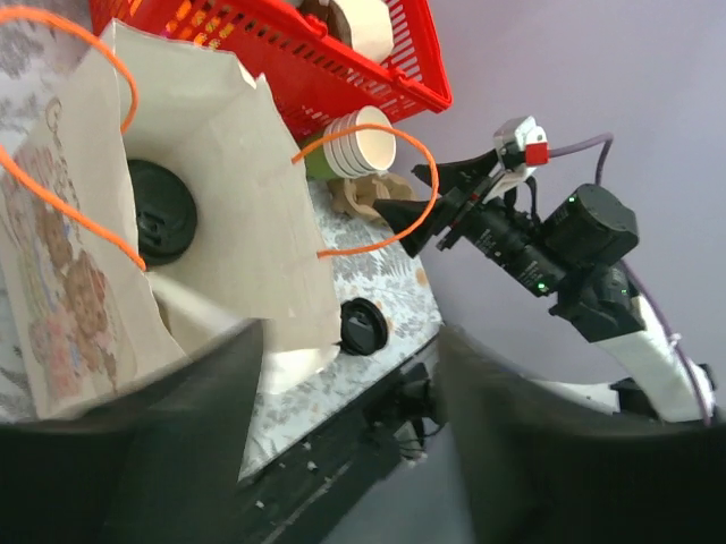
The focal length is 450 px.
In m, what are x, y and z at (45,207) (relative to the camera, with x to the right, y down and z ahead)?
(-0.222, -0.049, 0.316)

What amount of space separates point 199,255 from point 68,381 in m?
0.144

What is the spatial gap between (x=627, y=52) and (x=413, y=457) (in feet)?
2.450

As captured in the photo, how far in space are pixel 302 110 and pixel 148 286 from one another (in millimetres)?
450

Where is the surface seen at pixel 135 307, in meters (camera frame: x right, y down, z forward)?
(-0.120, 0.017, 0.242)

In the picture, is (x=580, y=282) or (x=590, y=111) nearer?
(x=580, y=282)

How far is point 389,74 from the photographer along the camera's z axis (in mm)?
539

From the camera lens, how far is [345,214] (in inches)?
31.20

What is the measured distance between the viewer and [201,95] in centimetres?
32.1

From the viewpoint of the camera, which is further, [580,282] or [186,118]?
[580,282]

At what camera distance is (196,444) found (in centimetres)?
7.7

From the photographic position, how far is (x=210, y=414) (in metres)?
0.083

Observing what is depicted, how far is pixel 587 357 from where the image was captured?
0.850m

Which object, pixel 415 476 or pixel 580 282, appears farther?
pixel 415 476

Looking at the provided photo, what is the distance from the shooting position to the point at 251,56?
474mm

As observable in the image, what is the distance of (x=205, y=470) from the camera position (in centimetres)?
8.1

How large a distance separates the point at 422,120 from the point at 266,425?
2.236ft

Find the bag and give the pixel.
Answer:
(227, 170)
